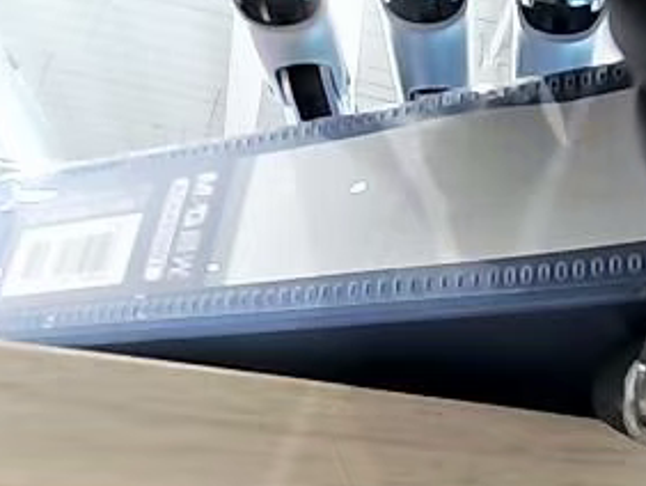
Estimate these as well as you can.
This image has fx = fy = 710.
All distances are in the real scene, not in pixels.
(1) How far is it from point (221, 218) over to point (418, 262)? Roughly is fine. Use a full sentence.
Solution: In the real scene, point (221, 218) and point (418, 262) are separated by 47 mm, point to point.
(2) Quick one: how much further out is point (49, 184) than point (353, 354)? Roughly is fine. Use a full sentence.
Solution: The depth of point (49, 184) minus the depth of point (353, 354) comes out to 64 mm.
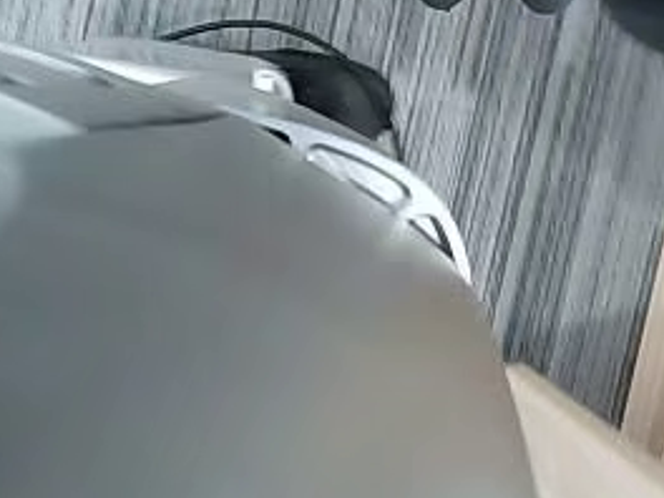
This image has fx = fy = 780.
(3) How far is it from point (199, 491) over to point (531, 142)? Roughly is fine. Use a full sentence.
Solution: In the real scene, point (199, 491) and point (531, 142) are separated by 533 mm, point to point.
(4) Quick one: how much further out is point (350, 386) than point (235, 453)? Roughly is fine. Use a full sentence.
Solution: The depth of point (350, 386) minus the depth of point (235, 453) comes out to 32 mm.
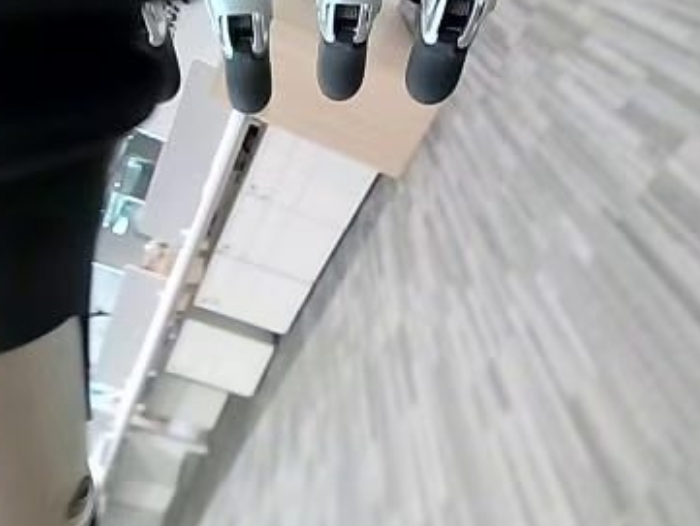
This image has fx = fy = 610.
(5) How far is it from point (662, 424) over to point (247, 24)? Roughly is fine. Use a full sentence.
Solution: In the real scene, point (662, 424) and point (247, 24) are separated by 894 mm, point to point.
(6) Quick one: how much further out is point (604, 235) than point (94, 167)? Roughly is fine. Use a full sentence.
Solution: The depth of point (604, 235) minus the depth of point (94, 167) comes out to 1016 mm.
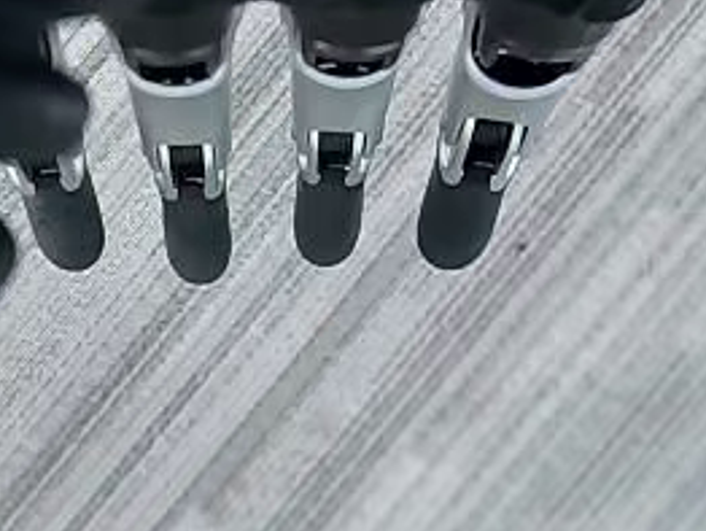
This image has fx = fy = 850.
(7) How far is it from point (610, 438) over to point (281, 526)? Roughly is fine. Use a full sentence.
Solution: In the real scene, point (610, 438) and point (281, 526) are separated by 203 mm, point to point.
